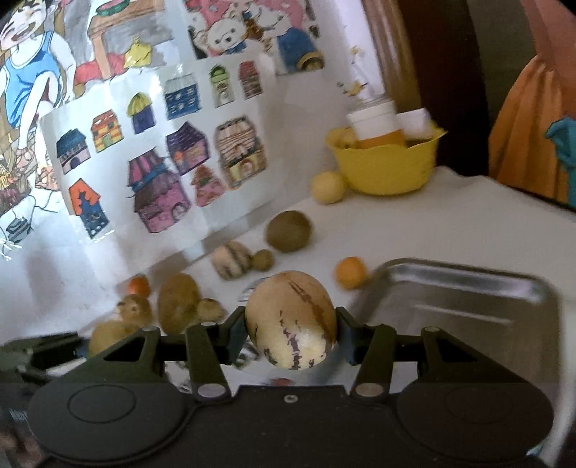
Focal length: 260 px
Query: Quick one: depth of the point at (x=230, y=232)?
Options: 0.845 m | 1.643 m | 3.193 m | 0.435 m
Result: 0.435 m
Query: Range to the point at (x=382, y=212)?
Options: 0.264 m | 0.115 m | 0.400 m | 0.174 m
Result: 0.400 m
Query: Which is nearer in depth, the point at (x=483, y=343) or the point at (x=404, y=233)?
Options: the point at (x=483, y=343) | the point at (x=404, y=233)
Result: the point at (x=483, y=343)
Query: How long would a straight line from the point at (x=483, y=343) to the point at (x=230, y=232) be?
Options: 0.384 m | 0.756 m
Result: 0.384 m
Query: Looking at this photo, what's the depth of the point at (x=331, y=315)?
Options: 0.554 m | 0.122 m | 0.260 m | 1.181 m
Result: 0.122 m
